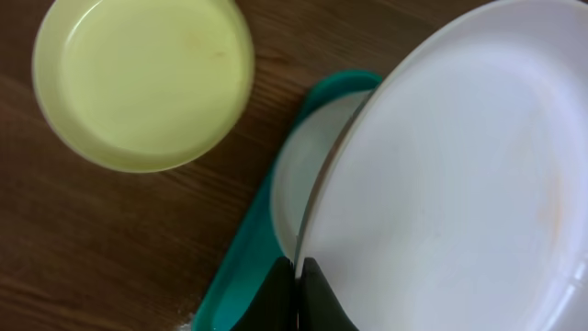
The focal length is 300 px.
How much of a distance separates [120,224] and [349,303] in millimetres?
243

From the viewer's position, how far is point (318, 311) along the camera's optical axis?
0.201 ft

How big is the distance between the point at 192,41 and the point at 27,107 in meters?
0.166

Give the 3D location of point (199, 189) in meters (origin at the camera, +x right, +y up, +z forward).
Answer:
(-0.087, -0.021, 0.273)

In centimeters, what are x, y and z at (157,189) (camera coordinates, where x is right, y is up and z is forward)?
(-12.6, -2.2, 27.2)

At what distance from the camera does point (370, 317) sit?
0.370 ft

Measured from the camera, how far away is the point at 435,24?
0.280 meters

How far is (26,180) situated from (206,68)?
0.643ft

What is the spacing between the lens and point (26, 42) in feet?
0.911

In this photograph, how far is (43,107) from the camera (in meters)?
0.256

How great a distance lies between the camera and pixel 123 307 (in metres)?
0.271

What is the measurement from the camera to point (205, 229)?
27.3 cm

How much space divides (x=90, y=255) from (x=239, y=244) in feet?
0.451

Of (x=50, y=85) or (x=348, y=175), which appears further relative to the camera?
(x=50, y=85)

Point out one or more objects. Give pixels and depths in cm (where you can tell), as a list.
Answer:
- white plate (459, 175)
- turquoise tray (241, 253): 27.2 cm
- pale yellow-green plate (142, 78): 27.4 cm

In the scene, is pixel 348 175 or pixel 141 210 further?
pixel 141 210

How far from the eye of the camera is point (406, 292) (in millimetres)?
115
